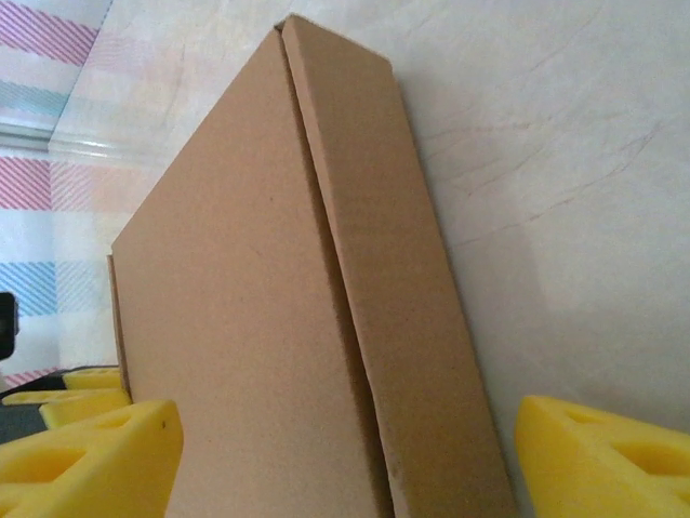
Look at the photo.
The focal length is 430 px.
front-most of the spot at (375,186), the spot at (208,156): The spot at (375,186)
further back: the spot at (604,315) or the spot at (213,119): The spot at (213,119)
closer one (the spot at (291,481), the spot at (620,465)): The spot at (620,465)
3D dist the spot at (490,270) to the spot at (375,186): 0.040m
the spot at (490,270) observed depth: 0.117m
the spot at (213,119) / the spot at (291,481) distance: 0.113m
